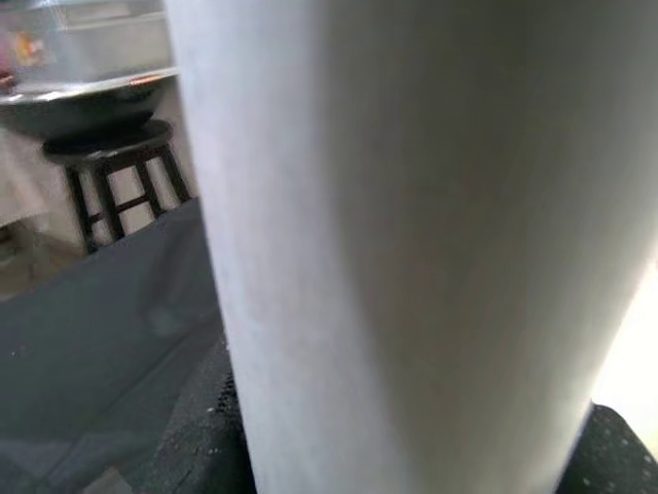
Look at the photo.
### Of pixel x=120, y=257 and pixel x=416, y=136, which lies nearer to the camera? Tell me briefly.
Closer: pixel x=416, y=136

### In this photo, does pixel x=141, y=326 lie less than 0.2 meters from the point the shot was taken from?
no

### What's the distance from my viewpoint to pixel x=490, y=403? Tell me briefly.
Roughly 0.056 meters from the viewpoint.

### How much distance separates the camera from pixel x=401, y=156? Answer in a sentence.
That's 0.042 meters.

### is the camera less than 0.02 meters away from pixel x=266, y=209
no

